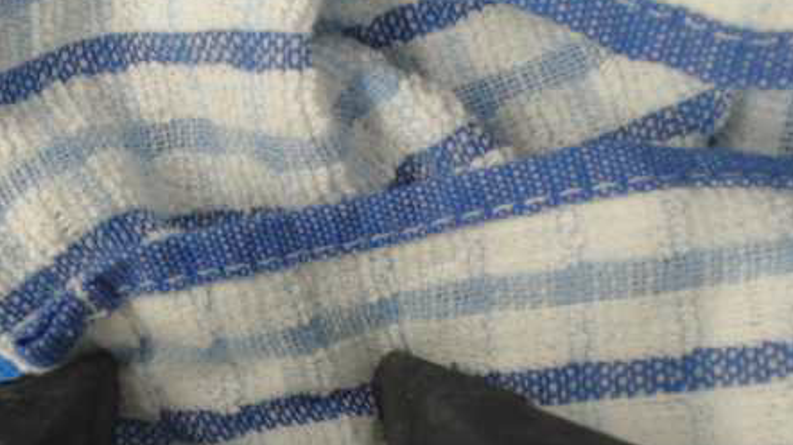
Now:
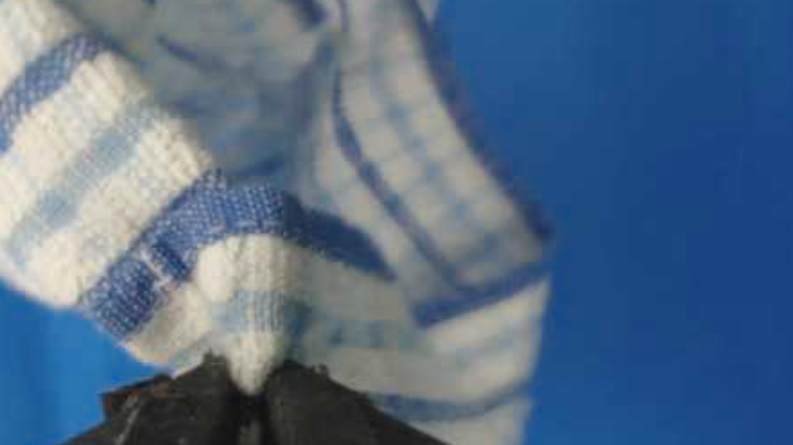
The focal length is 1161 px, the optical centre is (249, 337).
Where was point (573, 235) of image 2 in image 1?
out of view
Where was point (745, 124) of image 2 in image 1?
out of view
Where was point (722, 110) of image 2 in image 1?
out of view
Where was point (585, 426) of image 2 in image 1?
out of view
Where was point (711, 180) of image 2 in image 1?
out of view
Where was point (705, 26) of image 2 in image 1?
out of view
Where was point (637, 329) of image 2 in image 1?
out of view
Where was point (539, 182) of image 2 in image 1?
out of view
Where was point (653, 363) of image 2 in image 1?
out of view
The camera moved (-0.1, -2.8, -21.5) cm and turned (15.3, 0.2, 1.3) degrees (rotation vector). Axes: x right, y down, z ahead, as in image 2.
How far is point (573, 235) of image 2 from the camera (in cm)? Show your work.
Match in image 1: out of view, so can't triangulate
Estimated depth ≈ 38.2 cm
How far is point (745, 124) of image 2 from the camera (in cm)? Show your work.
Match in image 1: out of view, so can't triangulate
Estimated depth ≈ 38.6 cm
